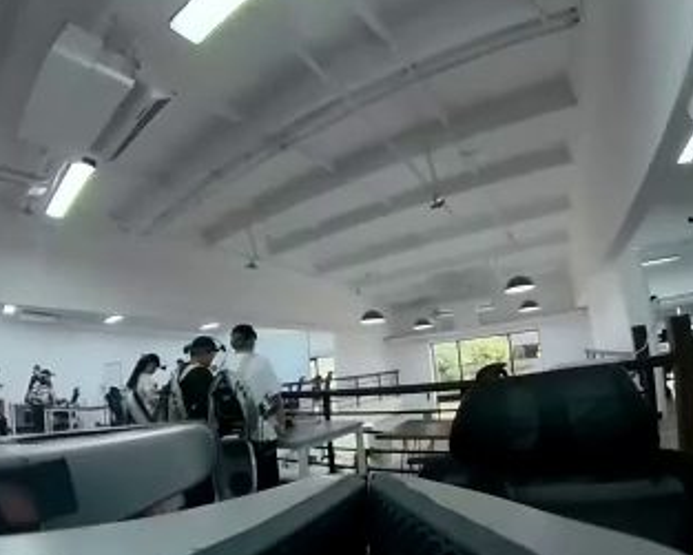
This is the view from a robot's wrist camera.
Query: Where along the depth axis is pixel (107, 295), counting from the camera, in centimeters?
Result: 478 centimeters
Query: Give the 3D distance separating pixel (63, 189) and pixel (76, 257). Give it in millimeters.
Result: 2251 millimeters
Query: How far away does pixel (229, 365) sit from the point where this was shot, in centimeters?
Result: 228 centimeters
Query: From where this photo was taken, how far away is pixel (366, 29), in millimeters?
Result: 2392 millimeters
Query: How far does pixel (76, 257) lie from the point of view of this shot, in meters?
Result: 4.49 meters
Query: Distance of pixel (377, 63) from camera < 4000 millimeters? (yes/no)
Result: Yes
